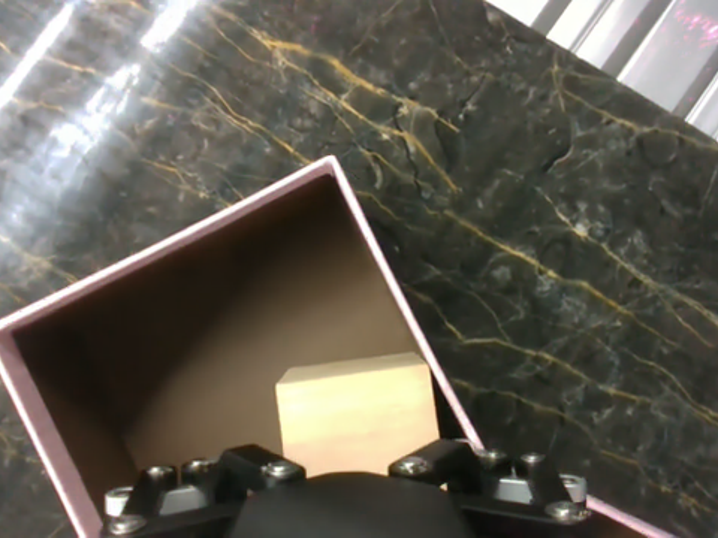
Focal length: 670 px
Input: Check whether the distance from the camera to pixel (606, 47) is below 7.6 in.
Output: No
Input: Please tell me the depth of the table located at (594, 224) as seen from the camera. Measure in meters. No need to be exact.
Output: That's 0.32 m.
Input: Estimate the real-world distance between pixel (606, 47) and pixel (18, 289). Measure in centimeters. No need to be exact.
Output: Straight line: 30 cm.
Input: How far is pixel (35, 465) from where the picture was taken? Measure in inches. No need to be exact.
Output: About 12 in.
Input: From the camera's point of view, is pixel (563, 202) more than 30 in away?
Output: No
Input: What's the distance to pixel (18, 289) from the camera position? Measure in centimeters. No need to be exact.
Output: It's about 32 cm away.
